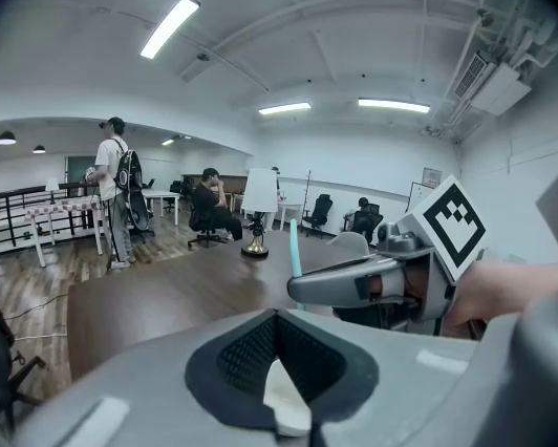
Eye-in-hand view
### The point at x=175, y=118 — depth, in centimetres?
Its depth is about 272.9 cm.

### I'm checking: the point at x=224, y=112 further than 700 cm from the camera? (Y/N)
N

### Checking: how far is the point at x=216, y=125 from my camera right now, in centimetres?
Somewhere near 360.5 cm.

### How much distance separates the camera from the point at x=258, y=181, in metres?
Maybe 0.631 m.

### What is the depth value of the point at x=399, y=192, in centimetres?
Somewhere near 318.9 cm.

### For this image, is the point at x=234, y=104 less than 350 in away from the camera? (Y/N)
Y

